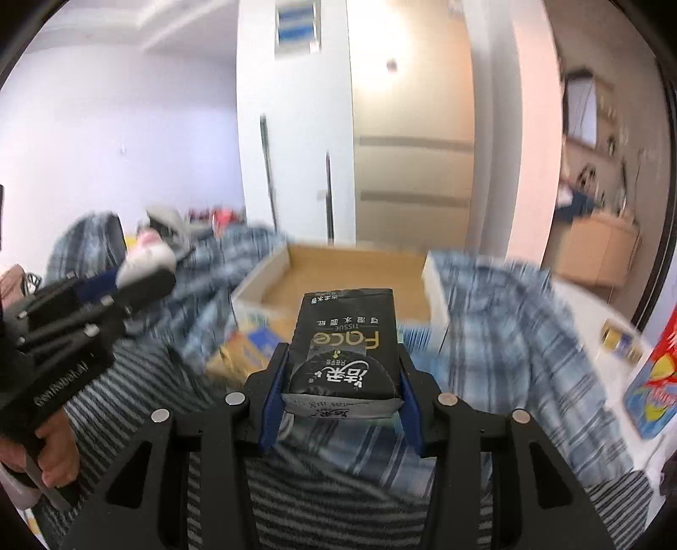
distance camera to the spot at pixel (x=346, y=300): 0.127 meters
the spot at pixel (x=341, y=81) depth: 1.250 meters
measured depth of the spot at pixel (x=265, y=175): 1.679 meters
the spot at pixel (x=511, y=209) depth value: 1.036 meters
